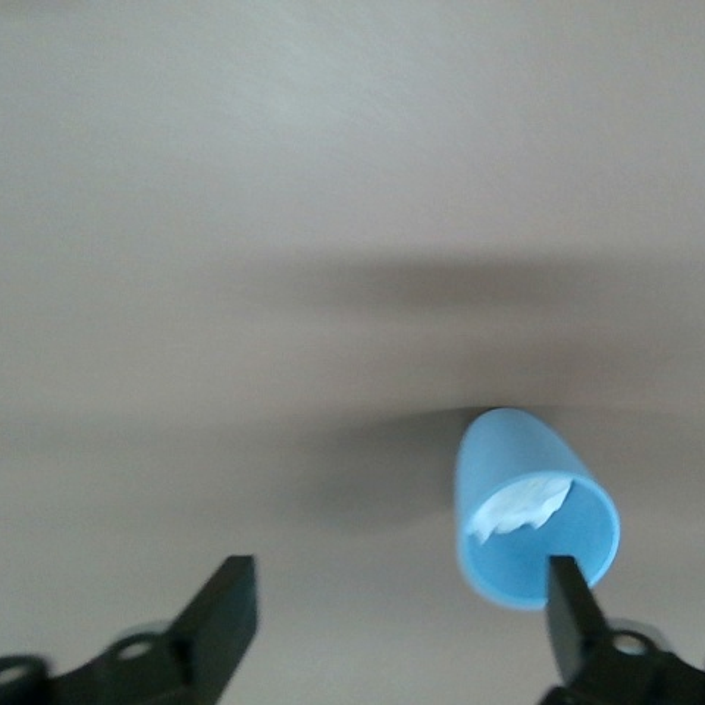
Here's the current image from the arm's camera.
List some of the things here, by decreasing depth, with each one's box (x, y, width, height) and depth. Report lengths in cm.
1. white tissue: [467, 477, 106, 66]; 32.5 cm
2. blue plastic cup: [455, 408, 165, 202]; 32.4 cm

